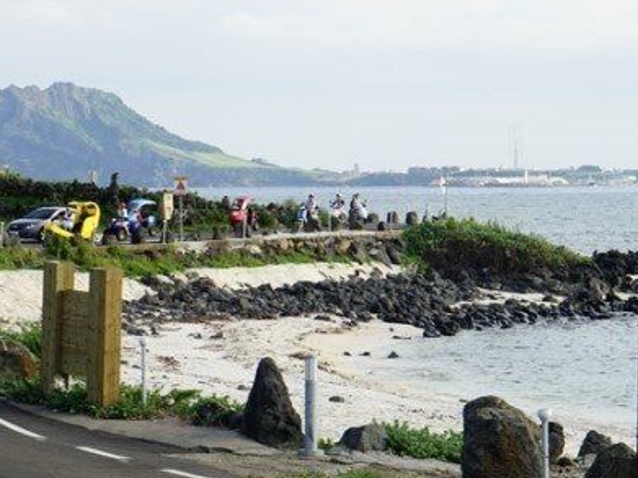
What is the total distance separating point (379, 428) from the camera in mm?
22755

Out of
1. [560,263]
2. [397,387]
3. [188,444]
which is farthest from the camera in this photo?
[560,263]

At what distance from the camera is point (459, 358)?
47007 mm

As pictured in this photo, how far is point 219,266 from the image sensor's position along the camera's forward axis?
6053 centimetres

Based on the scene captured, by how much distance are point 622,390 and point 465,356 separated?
8290 mm

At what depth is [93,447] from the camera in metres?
20.5

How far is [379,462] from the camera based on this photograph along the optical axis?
2109 centimetres

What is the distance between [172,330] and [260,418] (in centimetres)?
2678

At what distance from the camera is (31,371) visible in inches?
1016

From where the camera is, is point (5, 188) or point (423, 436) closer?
point (423, 436)

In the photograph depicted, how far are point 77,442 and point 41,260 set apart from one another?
107 ft

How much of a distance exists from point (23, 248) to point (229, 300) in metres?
6.79

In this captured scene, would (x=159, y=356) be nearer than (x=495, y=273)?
Yes

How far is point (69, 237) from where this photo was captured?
55.8m

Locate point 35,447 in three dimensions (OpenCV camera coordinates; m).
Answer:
(-3.39, 2.51, 20.36)

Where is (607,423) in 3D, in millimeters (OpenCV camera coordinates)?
(5907, 3784, 33685)

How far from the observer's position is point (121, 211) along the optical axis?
63195 millimetres

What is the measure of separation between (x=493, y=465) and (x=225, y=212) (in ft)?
188

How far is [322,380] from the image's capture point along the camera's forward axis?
38.3 meters

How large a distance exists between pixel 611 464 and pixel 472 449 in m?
1.84

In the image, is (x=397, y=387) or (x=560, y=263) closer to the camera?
(x=397, y=387)

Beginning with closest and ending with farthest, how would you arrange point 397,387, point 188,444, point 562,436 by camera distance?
point 188,444, point 562,436, point 397,387

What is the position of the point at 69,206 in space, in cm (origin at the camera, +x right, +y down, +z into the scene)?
(-1001, -131, 6839)
